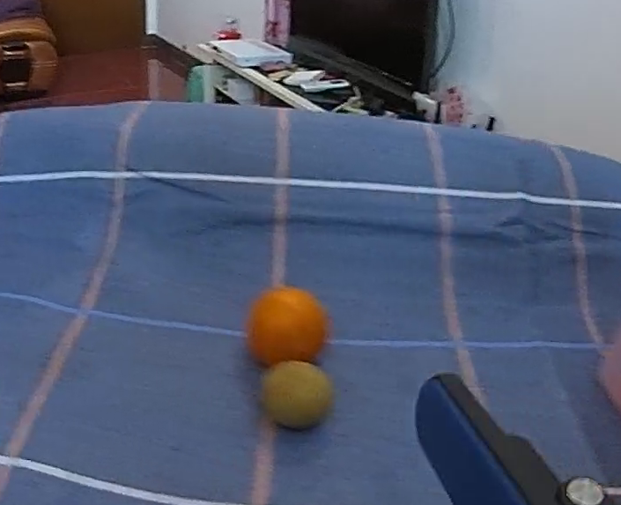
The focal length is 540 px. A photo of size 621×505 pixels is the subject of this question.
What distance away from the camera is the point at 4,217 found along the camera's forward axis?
0.933 feet

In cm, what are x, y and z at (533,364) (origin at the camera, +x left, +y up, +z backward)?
(-11.2, -5.5, -24.8)

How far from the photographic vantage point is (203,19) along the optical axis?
122.62 inches

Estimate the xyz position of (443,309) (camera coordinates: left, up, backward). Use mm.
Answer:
(-69, -29, -273)

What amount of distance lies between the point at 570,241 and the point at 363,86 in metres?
1.482

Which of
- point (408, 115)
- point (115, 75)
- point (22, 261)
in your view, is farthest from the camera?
point (115, 75)

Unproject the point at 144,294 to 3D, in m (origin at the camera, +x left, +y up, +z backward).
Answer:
(0.080, -0.021, -0.253)

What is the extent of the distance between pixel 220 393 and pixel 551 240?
206mm

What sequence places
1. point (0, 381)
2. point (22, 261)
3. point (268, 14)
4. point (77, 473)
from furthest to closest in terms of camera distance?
point (268, 14), point (22, 261), point (0, 381), point (77, 473)

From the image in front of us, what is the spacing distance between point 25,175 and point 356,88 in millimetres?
1532

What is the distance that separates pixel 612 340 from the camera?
269mm

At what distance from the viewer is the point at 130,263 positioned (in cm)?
26.8

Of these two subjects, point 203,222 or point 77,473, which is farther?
point 203,222

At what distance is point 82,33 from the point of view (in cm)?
367.5

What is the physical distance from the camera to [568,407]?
225 mm

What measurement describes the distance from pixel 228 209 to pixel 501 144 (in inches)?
6.80

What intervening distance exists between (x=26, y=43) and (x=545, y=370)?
3178 millimetres

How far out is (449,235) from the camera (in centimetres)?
29.0

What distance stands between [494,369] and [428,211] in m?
0.094

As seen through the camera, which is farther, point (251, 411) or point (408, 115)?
point (408, 115)

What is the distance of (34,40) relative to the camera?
8.653 feet

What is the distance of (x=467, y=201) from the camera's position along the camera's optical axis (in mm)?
295

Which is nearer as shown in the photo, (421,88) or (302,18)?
(421,88)
